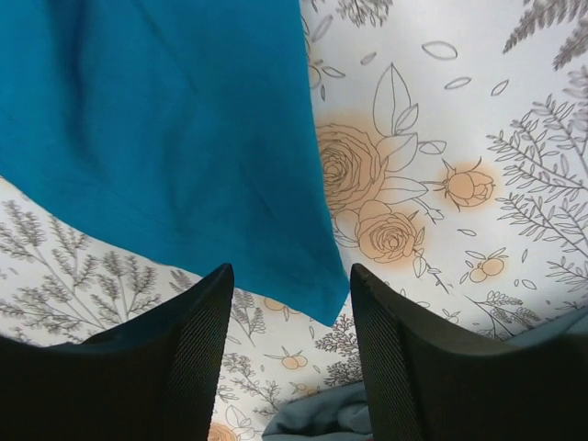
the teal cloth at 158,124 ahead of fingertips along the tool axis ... 40 millimeters
